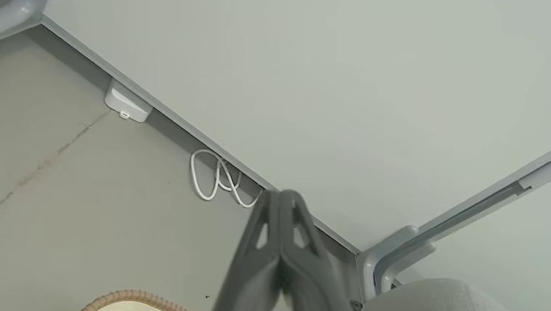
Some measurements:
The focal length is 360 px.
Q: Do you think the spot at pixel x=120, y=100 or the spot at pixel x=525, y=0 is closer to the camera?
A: spot at pixel x=525, y=0
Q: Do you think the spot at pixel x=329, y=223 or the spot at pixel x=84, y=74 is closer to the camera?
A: spot at pixel x=84, y=74
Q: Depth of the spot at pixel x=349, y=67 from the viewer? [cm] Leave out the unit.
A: 67.5
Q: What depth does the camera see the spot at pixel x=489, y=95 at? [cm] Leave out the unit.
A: 67.2
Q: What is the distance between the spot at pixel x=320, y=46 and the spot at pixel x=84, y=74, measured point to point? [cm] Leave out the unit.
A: 49.7
